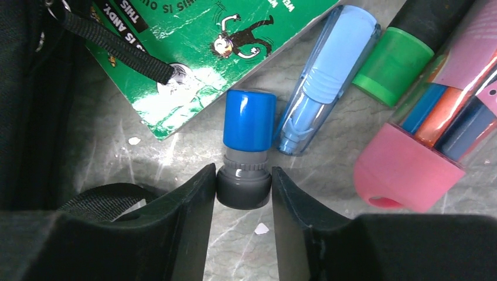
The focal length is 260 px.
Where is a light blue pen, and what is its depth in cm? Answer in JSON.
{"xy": [328, 76], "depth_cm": 13.4}
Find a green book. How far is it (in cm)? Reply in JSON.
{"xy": [194, 47], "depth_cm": 12.9}
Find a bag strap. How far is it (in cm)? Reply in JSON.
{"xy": [112, 44], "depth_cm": 11.4}
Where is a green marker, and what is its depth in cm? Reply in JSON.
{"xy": [398, 55], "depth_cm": 12.5}
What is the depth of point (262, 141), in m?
0.14
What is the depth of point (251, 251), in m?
0.19
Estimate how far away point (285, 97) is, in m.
0.15
